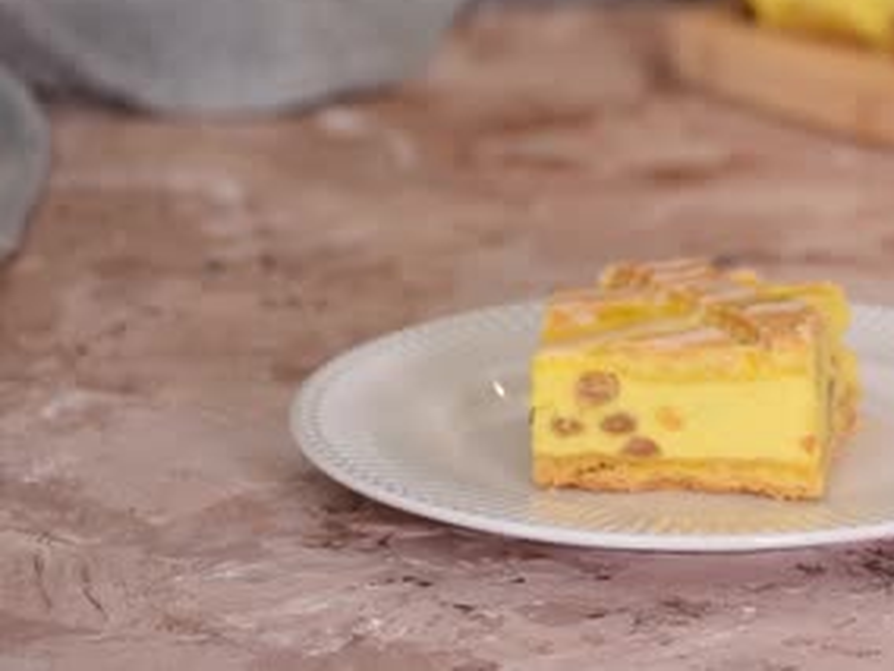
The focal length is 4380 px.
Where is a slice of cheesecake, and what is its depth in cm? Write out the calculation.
Pixel: (694, 382)
Endpoints: (533, 385), (854, 379)
Apparent size = √((854 − 533)² + (385 − 379)²) = 321 px
Physical size ≈ 7.8 cm
Depth = focal length × physical size / apparent size = 4380 × 7.8 / 321 = 106.4 cm
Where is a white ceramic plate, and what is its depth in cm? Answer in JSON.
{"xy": [882, 480], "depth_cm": 107.2}
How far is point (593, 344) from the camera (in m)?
1.058
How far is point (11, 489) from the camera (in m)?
1.114
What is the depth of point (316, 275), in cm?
129.5
